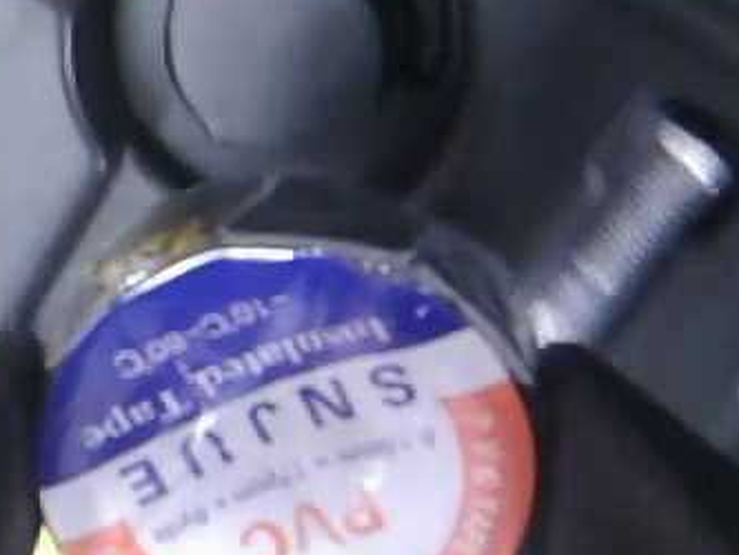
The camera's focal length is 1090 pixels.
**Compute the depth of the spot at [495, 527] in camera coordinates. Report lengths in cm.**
11.5

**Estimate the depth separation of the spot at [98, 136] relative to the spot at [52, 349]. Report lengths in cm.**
5.9

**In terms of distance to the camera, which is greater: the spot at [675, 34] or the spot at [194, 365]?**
spot at [675, 34]

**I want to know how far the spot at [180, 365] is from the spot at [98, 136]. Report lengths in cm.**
7.5

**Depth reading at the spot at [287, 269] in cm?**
10.4

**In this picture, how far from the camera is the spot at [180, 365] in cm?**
10.8

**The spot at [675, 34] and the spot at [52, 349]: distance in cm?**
9.5

